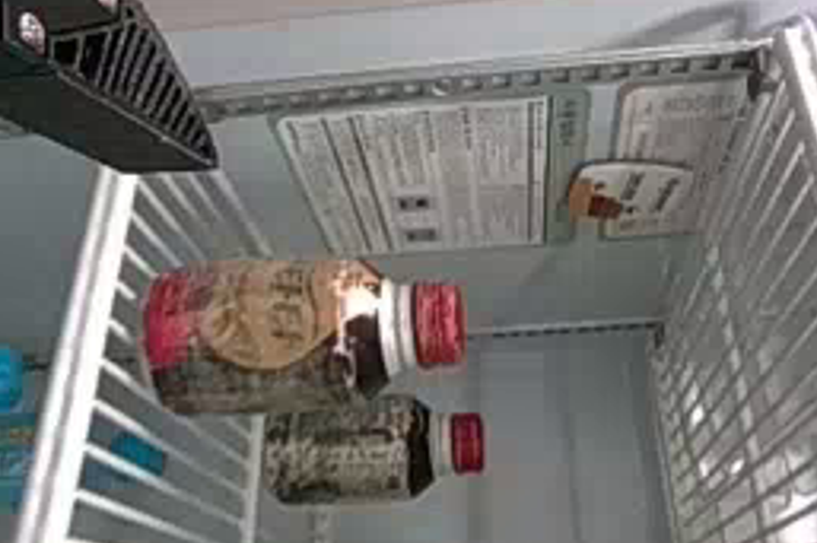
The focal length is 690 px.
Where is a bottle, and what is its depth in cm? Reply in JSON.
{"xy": [278, 338], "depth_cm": 27.0}
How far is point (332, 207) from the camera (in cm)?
42.0
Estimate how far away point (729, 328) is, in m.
0.397
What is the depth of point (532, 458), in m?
0.570
